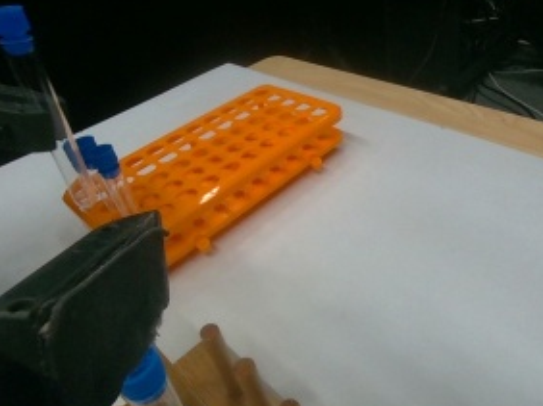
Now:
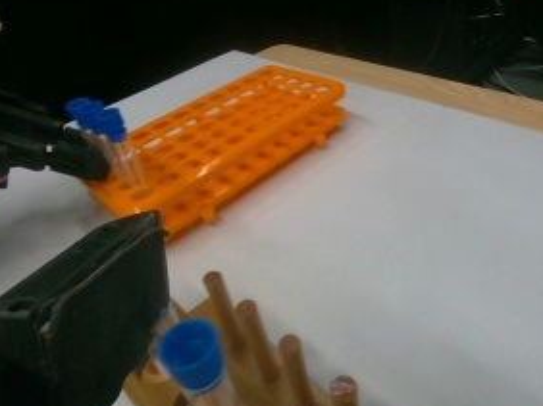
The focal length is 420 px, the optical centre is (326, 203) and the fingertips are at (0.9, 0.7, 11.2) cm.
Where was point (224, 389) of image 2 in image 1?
out of view
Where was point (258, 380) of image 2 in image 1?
out of view
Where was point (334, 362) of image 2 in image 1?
out of view
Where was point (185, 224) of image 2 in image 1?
[181, 255]
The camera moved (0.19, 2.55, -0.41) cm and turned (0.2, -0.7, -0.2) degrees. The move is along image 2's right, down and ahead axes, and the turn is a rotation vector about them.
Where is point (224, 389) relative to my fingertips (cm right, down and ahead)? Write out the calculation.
Same point in image 1: out of view, so can't triangulate
Depth by eye ≈ 13.1 cm
Right of the camera = (x - centre x) · depth / focal length = (224 - 326) · 13.1 / 420 = -3.2 cm
Down from the camera = (y - centre y) · depth / focal length = (389 - 203) · 13.1 / 420 = 5.8 cm
Offset = (right, down, depth) - fingertips = (-3.2, 5.8, 13.1) - (0.9, 0.7, 11.2) = (-4.1, 5.1, 1.9) cm
Between the fingers? no
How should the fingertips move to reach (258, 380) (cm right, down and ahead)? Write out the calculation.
Same point in image 1: out of view, so can't triangulate
Depth by eye ≈ 22.4 cm
Right of the camera = (x - centre x) · depth / focal length = (258 - 326) · 22.4 / 420 = -3.6 cm
Down from the camera = (y - centre y) · depth / focal length = (380 - 203) · 22.4 / 420 = 9.4 cm
Offset = (right, down, depth) - fingertips = (-3.6, 9.4, 22.4) - (0.9, 0.7, 11.2) = (-4.5, 8.7, 11.2) cm
Between the fingers? no
